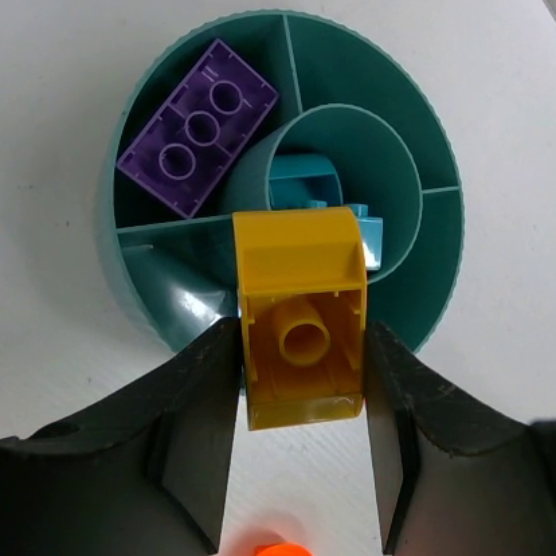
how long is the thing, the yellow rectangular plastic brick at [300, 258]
2.2 in or so.
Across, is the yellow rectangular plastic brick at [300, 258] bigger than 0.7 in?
yes
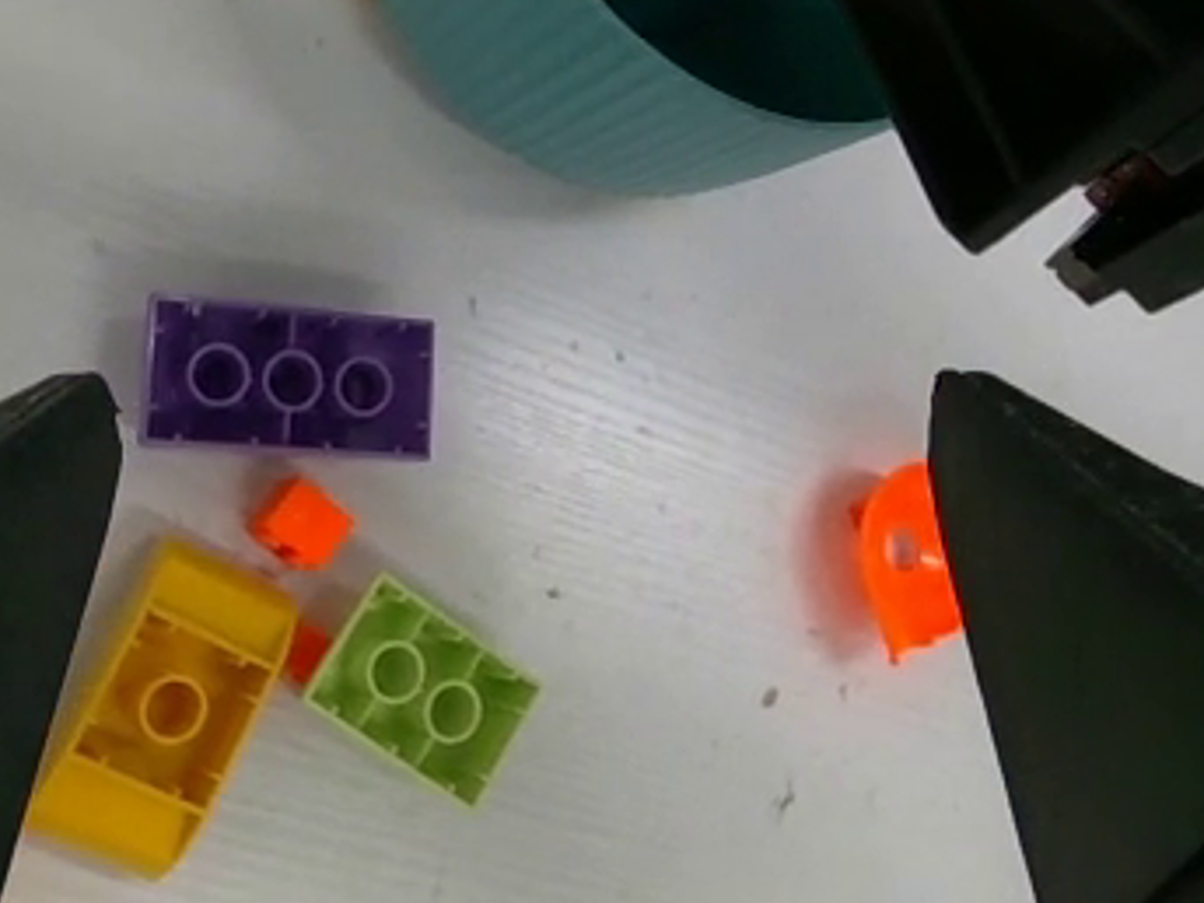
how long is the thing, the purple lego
2.4 in or so.
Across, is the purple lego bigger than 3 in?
no
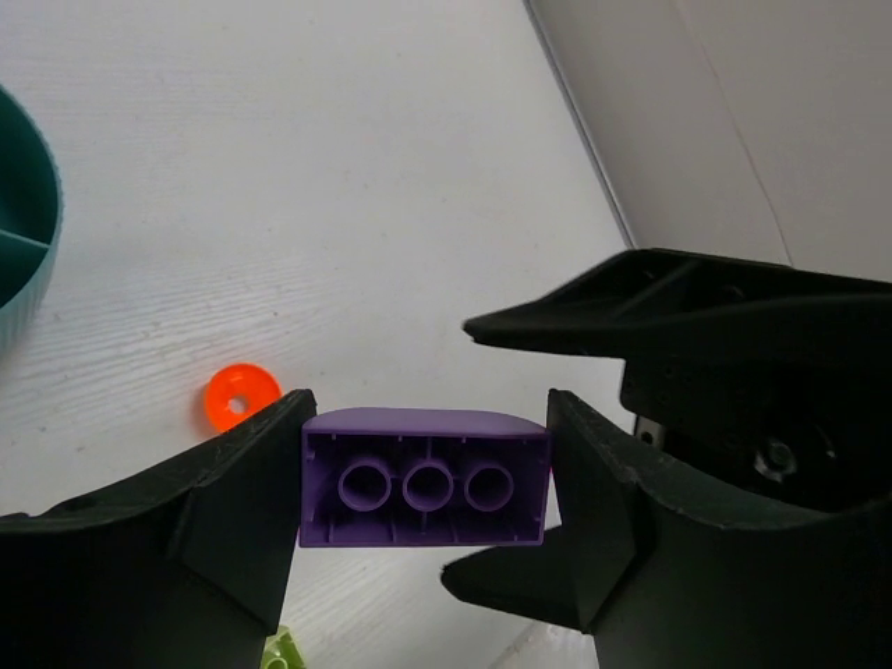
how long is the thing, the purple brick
2.4 in or so.
